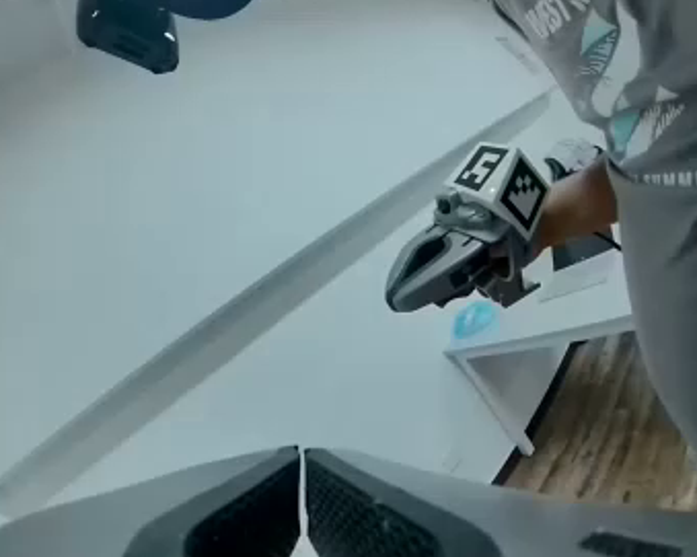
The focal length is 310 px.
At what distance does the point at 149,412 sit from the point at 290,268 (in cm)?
73.2

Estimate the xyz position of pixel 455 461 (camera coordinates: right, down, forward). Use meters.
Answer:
(0.498, 0.809, 1.252)

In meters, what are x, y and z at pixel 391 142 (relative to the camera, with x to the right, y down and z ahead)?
(0.217, -0.651, 1.442)

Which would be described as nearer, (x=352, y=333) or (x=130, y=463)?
(x=130, y=463)

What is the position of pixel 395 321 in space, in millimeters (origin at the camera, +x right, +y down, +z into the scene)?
(200, 181, 1301)

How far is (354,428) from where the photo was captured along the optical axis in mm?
1113

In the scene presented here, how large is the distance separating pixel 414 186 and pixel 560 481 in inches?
58.76

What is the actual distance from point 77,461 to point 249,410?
0.638 meters

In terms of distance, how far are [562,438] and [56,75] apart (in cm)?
278.0

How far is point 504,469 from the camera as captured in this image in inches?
52.32

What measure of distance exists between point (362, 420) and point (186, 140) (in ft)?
4.183

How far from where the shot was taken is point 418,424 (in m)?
1.224

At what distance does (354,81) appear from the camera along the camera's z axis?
1480mm

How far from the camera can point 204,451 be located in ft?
2.903

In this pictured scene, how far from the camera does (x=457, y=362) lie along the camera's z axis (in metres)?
1.364

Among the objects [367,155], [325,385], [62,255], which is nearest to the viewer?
[62,255]

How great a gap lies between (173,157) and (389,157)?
0.931 metres

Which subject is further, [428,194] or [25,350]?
[428,194]

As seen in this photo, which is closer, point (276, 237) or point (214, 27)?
point (276, 237)

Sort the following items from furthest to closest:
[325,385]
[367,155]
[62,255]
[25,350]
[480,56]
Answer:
[480,56], [367,155], [325,385], [62,255], [25,350]

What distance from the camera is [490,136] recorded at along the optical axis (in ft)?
6.060

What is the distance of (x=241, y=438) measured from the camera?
0.945 meters

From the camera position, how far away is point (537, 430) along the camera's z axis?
1.376m
